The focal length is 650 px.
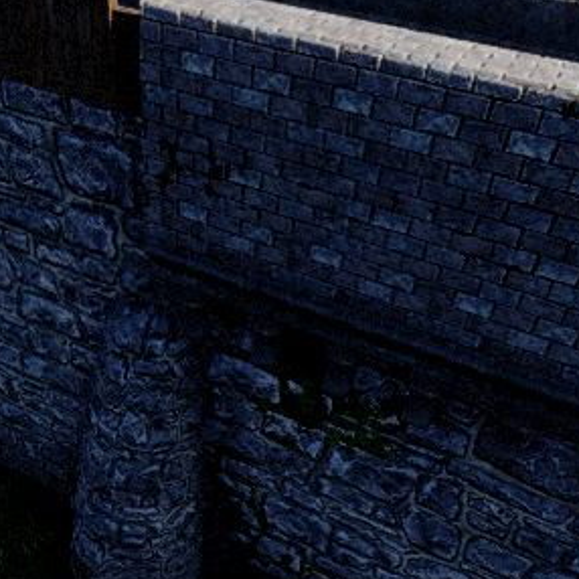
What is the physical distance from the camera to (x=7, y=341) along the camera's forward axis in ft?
34.8

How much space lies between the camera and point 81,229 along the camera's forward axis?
341 inches

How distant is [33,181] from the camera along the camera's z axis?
341 inches

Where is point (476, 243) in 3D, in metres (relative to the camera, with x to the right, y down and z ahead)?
(1.63, -0.36, 5.95)

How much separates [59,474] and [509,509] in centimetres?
832

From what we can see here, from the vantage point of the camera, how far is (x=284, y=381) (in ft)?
27.4

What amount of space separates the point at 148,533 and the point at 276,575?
8.23 feet

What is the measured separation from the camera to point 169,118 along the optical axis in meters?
6.77

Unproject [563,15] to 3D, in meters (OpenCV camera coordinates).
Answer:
(3.29, -3.24, 8.64)

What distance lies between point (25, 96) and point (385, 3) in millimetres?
4878

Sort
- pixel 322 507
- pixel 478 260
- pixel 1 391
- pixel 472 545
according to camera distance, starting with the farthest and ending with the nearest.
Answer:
pixel 1 391
pixel 322 507
pixel 472 545
pixel 478 260

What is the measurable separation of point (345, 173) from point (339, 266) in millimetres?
947

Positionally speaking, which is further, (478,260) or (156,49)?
(156,49)

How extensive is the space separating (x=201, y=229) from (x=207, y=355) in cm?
218

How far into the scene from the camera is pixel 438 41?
6110 mm

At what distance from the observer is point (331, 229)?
652 cm

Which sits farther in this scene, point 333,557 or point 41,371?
point 41,371

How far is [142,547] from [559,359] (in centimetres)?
659

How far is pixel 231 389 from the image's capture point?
883 centimetres

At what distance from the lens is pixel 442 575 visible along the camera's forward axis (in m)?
8.69

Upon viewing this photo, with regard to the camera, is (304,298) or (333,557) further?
(333,557)

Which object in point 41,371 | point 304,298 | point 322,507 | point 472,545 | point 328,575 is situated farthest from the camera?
point 41,371

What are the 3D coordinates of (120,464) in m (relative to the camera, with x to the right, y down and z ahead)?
(-2.44, 2.54, 8.93)
